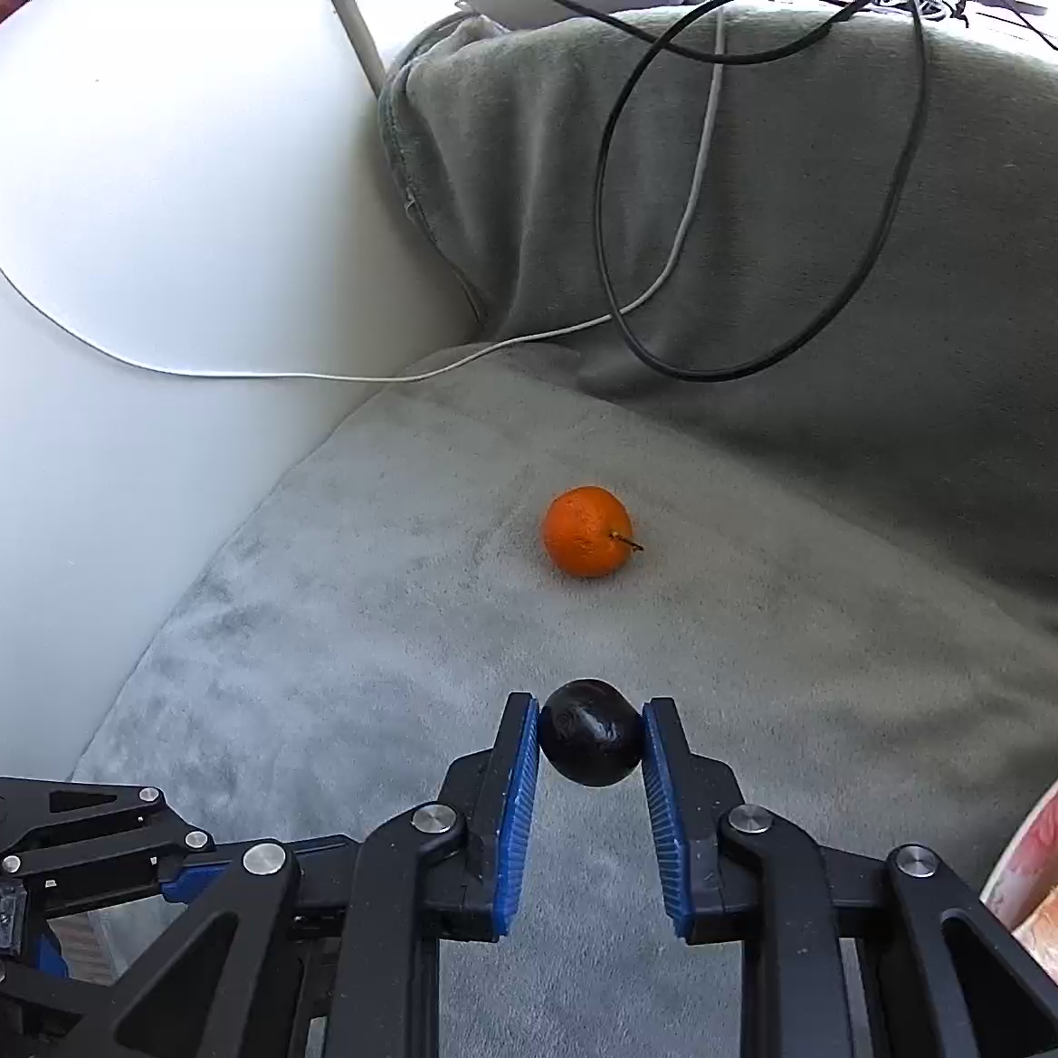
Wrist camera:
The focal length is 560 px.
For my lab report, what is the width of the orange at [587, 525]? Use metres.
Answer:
About 0.035 meters.
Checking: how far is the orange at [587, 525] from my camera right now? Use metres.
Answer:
About 0.216 meters.
